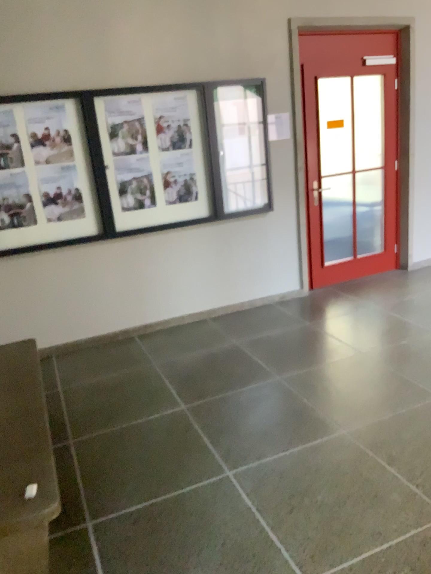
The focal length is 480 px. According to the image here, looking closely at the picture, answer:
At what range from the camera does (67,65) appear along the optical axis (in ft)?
11.6

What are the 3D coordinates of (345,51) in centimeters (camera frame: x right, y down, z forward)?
(120, -210, 442)

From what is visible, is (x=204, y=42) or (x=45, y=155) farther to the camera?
(x=204, y=42)

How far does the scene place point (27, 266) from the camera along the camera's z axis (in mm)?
3777

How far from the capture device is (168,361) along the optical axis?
11.8 ft

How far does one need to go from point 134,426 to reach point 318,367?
129 centimetres

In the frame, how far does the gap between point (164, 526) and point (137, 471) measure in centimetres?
42

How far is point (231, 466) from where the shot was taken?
240 cm

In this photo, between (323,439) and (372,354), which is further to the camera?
(372,354)

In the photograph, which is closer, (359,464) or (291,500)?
(291,500)

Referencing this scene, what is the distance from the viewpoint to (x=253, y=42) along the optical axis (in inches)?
159

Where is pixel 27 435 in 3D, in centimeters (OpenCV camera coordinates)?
(-78, 64, 202)

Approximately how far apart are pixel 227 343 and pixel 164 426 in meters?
1.16

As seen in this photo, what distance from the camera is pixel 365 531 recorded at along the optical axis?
1.93 meters

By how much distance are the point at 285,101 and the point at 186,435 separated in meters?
3.00

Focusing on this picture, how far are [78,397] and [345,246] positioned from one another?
3.10 meters

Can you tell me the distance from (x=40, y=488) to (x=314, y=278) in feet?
11.8

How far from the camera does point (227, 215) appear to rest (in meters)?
4.28

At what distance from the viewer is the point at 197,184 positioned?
4145 mm

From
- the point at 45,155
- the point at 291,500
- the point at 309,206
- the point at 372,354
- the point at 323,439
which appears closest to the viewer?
the point at 291,500

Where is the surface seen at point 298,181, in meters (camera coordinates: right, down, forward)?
(0.79, -0.93, 4.52)

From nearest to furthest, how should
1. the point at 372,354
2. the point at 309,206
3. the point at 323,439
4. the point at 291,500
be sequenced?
the point at 291,500, the point at 323,439, the point at 372,354, the point at 309,206

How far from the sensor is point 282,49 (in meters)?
4.12
